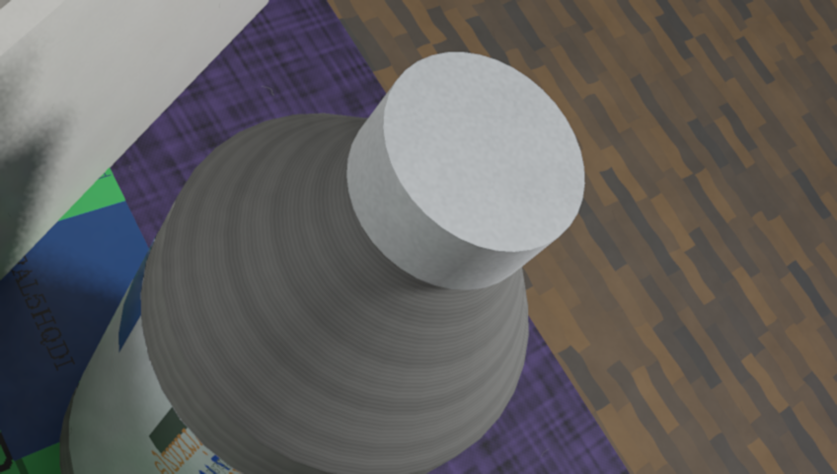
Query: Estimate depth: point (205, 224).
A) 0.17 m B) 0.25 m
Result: A)
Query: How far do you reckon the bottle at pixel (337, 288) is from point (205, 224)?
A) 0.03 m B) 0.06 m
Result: A)
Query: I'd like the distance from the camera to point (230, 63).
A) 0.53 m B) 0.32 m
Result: B)
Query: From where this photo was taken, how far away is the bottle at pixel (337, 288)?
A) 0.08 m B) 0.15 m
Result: B)
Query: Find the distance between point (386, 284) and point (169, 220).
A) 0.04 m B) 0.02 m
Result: A)
